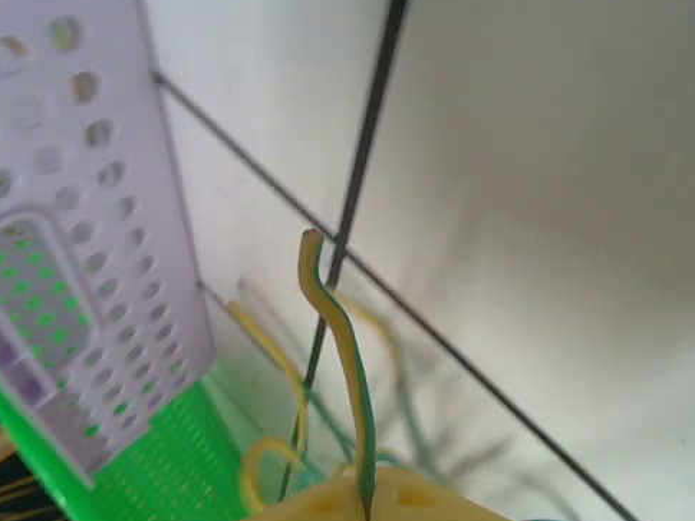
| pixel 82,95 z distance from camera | 15.4 cm. |
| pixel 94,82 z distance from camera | 15.5 cm. |
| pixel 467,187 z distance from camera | 10.3 cm. |
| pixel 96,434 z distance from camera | 24.1 cm. |
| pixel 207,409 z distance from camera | 36.0 cm. |
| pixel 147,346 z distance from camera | 23.8 cm. |
